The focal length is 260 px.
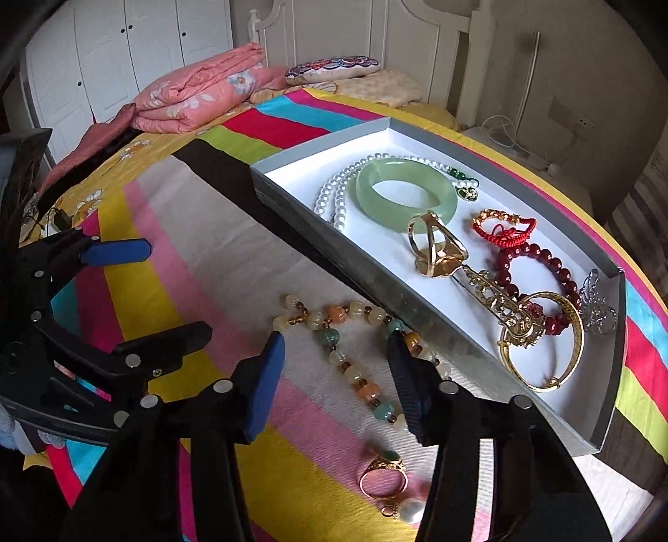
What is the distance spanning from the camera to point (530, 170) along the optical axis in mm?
540

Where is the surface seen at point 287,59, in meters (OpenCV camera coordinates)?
(-0.292, -1.303, 1.118)

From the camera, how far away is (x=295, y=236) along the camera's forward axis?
17.1cm

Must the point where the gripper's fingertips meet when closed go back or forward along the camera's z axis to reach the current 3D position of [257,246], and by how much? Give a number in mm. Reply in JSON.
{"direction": "forward", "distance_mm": 39}

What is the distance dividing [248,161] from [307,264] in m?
0.157

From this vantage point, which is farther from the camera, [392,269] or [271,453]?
[392,269]

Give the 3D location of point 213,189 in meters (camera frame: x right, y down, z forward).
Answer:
(-0.115, -0.081, 0.212)

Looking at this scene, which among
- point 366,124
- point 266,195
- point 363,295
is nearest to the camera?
point 363,295

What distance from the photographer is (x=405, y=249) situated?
0.531ft

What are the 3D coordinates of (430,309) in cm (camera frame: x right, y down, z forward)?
(4.1, 1.4, 10.6)

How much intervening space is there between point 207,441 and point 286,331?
82mm

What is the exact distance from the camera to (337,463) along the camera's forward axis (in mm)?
93

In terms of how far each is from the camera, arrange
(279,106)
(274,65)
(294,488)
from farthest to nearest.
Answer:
(274,65) → (279,106) → (294,488)

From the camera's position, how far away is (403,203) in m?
0.190

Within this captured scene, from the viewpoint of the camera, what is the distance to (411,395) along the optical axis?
79mm

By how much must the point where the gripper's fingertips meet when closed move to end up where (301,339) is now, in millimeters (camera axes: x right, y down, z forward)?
(-19, -3, 0)

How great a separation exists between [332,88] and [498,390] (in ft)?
2.882

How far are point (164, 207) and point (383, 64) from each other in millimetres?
1099

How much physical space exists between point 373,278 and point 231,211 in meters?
0.131

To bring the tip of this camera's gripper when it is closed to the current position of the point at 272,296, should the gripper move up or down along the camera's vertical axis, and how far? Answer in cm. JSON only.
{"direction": "up", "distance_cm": 2.5}

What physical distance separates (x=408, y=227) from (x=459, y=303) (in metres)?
0.058

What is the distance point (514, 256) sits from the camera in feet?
0.503

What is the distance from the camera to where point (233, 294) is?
145 millimetres

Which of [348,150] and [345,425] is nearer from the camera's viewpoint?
[345,425]

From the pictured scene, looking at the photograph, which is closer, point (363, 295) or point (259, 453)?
point (259, 453)

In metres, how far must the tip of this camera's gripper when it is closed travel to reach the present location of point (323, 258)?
0.057

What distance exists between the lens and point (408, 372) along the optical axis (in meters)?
0.086
